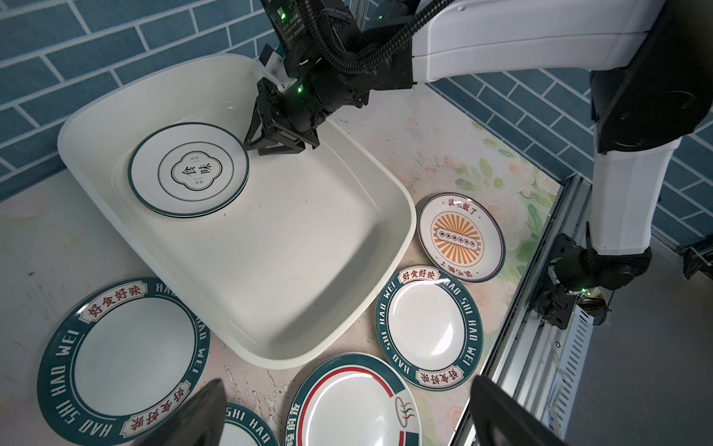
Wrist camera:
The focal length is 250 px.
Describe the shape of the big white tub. rectangular with rounded corners
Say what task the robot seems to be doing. moving plates into or out of a tub
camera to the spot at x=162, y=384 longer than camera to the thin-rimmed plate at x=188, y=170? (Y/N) N
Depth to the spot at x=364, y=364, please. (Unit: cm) 36.4cm
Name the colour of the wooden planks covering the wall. it's blue tiles, not wooden planks
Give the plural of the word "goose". geese
